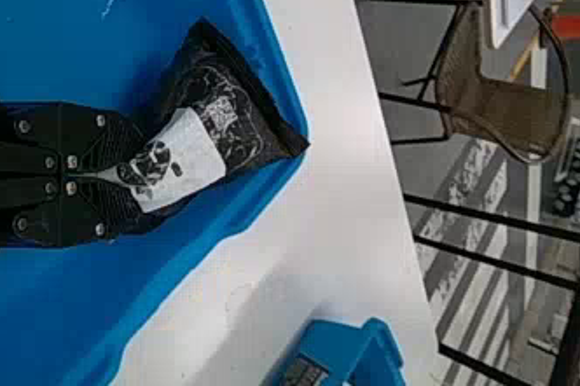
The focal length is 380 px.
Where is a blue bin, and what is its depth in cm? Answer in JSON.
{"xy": [343, 355], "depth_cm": 34.5}
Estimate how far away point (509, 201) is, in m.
4.209
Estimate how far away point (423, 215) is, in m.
2.583
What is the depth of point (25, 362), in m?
0.173
